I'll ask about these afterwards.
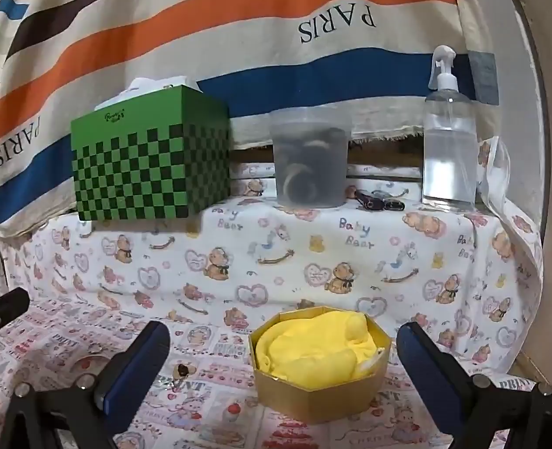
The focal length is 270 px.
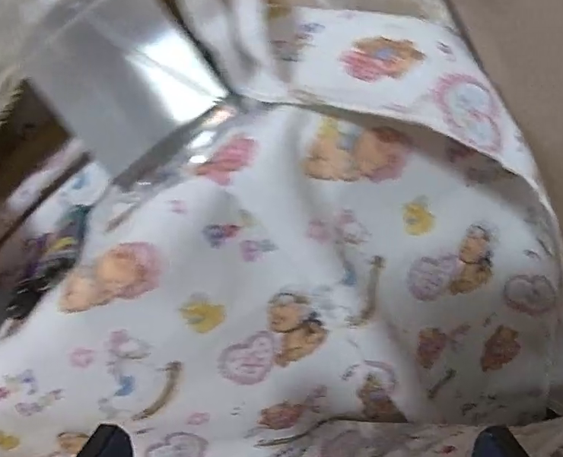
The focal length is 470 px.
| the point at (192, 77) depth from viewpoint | 20.2 centimeters. |
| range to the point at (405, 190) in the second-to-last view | 33.4 centimeters. |
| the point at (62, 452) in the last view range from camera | 20.6 centimeters. |
